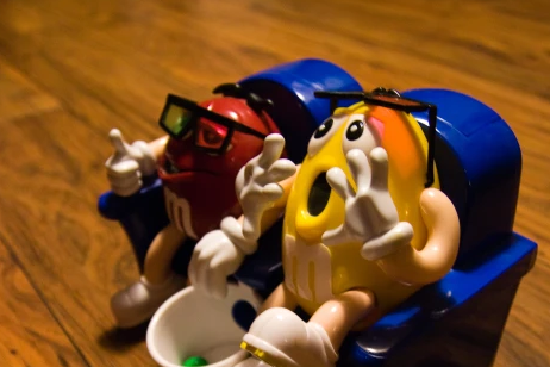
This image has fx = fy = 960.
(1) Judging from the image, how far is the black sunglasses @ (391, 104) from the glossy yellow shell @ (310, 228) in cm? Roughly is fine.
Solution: 6 centimetres
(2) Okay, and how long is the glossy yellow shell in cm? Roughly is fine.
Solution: 10 centimetres
